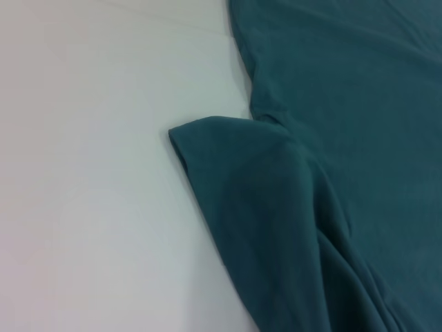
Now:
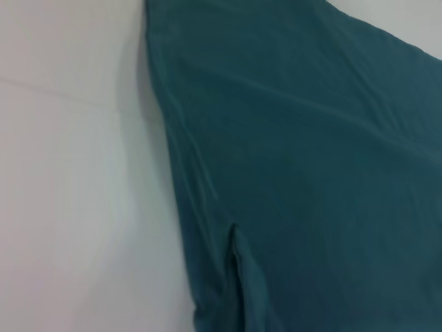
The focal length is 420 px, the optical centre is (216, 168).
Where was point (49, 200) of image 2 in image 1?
[202, 94]
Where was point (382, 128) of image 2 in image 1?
[424, 51]
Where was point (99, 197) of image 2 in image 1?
[232, 93]
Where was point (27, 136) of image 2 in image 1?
[174, 51]
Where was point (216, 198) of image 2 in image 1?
[312, 97]
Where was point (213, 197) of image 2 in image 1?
[310, 96]
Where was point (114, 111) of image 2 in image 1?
[224, 35]
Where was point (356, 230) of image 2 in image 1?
[419, 123]
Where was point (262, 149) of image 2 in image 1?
[336, 64]
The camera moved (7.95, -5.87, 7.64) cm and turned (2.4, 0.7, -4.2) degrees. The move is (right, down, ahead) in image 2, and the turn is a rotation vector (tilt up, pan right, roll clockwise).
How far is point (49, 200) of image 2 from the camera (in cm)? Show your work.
In image 1: (202, 94)
Lens distortion: small
Without the rotation = (202, 94) rotated by (-2.4, -0.7, 4.2) degrees = (202, 111)
Disparity in x = 202 − 49 = 153 px
Pixels from centre = 202 − 216 = -14 px
Depth = (focal length × move right − pixels from centre × move ahead) / disparity = (420 × 7.95 − (-14) × 7.64) / 153 = (3339 − (-106.96)) / 153 = 3445.96 / 153 = 22.5 cm
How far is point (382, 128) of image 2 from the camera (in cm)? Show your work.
In image 1: (424, 51)
Lens distortion: small
Without the rotation = (424, 51) rotated by (-2.4, -0.7, 4.2) degrees = (423, 85)
Disparity in y = 85 − 128 = -43 px
Pixels from centre = 85 − 168 = -83 px
Depth = (focal length × move down − pixels from centre × move ahead) / disparity = (420 × (-5.87) − (-83) × 7.64) / (-43) = (-2465.4 − (-634.12)) / (-43) = -1831.28 / (-43) = 42.6 cm
